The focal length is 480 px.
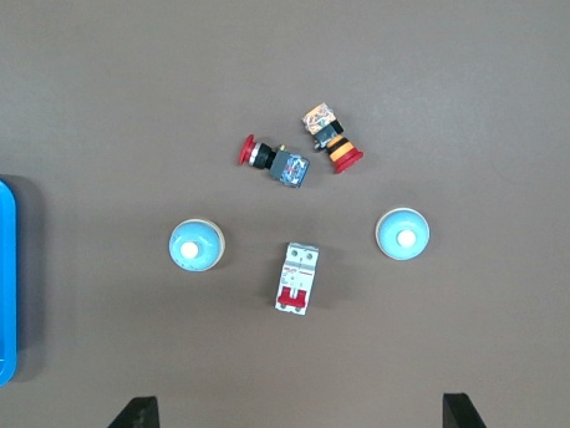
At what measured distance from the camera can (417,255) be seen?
0.556 m

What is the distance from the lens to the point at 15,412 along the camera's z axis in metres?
0.655

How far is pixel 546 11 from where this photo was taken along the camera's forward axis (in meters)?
0.533

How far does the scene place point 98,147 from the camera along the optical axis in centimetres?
60.2

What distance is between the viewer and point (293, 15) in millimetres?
562

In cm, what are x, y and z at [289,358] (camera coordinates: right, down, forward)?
(0.6, 18.6, 61.3)

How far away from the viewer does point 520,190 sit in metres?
0.560

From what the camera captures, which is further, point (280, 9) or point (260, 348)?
point (260, 348)

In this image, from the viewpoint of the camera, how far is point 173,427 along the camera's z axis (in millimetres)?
638

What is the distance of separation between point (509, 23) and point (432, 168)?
18.9 centimetres

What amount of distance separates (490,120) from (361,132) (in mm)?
155

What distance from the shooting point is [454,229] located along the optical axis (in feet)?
1.880

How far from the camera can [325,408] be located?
2.023ft

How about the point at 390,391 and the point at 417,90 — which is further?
the point at 390,391

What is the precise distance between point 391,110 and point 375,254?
0.574 feet

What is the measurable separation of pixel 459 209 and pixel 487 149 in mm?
78

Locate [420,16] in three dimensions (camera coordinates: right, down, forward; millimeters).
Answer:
(156, -228, 548)

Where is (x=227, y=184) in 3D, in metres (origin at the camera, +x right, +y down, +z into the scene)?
(-0.069, -0.035, 0.592)

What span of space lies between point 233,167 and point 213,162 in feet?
0.080

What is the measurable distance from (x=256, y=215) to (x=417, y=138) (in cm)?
21.4
